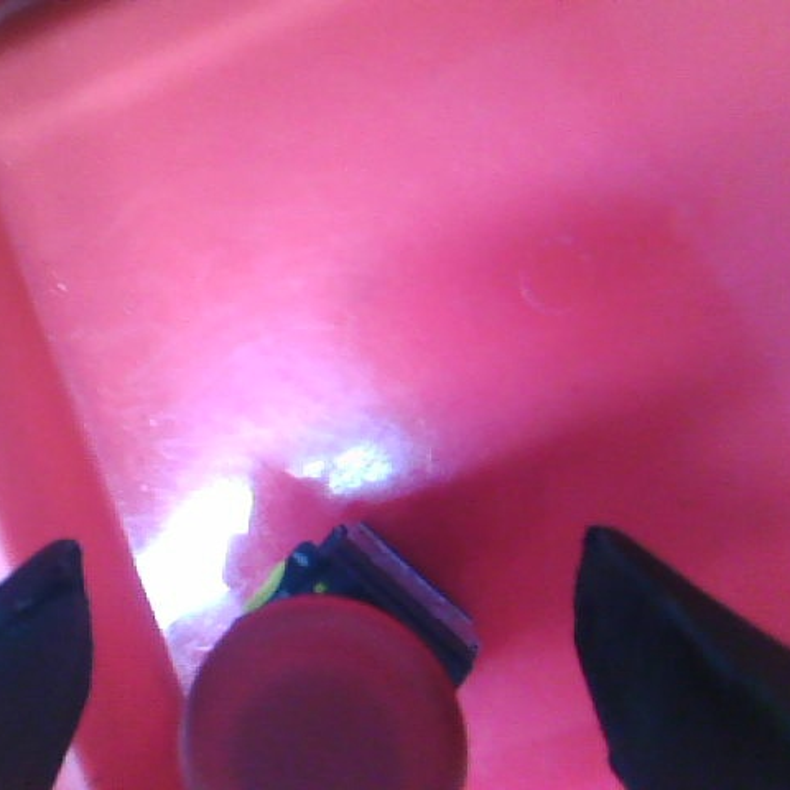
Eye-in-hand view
Is the red tray @ (499,265) less than 0.04 m away from the gripper tips or not?
A) No
B) Yes
A) No
What distance lies between the red button @ (326,693) and the tips of the gripper?
A) 0.073 m
B) 0.018 m
C) 0.037 m
D) 0.144 m
B) 0.018 m
